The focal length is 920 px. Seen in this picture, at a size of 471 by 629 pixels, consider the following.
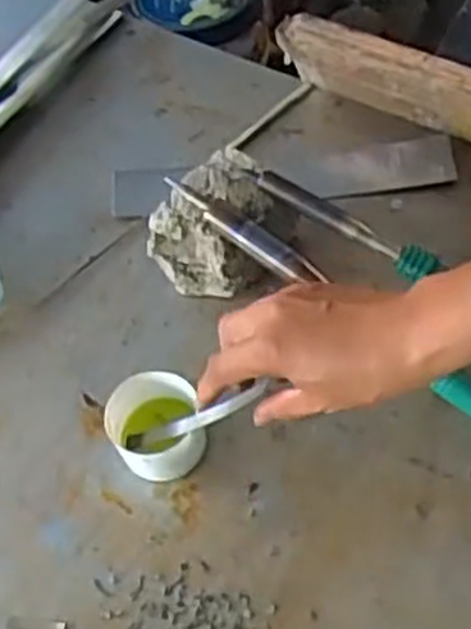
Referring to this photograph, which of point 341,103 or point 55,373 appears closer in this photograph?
point 55,373

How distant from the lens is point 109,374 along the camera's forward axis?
73.5cm

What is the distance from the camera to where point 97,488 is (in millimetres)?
683

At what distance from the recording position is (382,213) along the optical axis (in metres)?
0.78

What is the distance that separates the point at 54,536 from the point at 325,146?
0.41 metres

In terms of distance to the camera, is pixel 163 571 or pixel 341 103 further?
pixel 341 103

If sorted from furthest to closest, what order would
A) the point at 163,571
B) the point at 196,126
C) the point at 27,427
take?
the point at 196,126, the point at 27,427, the point at 163,571

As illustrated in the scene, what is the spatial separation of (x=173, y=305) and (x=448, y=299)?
0.30 m

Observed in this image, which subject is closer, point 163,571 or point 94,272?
point 163,571

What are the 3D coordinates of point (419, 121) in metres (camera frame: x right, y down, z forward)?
(0.166, -0.175, 0.819)

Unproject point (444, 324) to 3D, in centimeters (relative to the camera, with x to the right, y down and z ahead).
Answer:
(11.4, 0.6, 49.5)

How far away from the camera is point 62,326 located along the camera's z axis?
756 mm

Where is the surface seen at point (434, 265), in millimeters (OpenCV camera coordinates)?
(151, -37, 686)

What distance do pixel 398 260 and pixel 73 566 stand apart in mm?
326

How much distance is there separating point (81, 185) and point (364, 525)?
0.39m

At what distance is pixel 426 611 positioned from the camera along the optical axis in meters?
0.61

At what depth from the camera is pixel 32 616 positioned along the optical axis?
24.99 inches

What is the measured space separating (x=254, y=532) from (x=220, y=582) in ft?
0.14

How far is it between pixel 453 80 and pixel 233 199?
0.20m

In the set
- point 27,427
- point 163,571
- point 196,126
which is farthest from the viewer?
point 196,126

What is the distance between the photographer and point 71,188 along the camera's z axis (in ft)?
2.65

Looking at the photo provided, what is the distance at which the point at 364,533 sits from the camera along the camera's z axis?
2.104 feet

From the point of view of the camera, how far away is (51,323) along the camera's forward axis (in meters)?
0.76
